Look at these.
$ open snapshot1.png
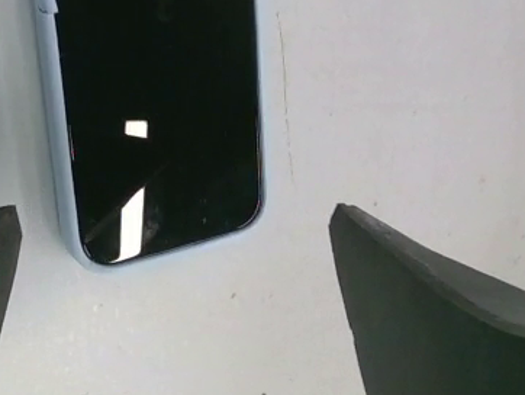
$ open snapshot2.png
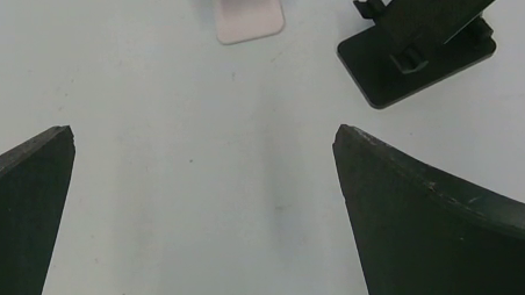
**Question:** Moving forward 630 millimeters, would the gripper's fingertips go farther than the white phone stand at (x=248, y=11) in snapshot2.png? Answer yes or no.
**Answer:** Yes

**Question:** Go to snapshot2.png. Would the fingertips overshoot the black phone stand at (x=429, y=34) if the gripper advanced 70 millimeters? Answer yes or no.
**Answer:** No

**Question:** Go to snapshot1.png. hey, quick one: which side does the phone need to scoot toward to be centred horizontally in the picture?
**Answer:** right

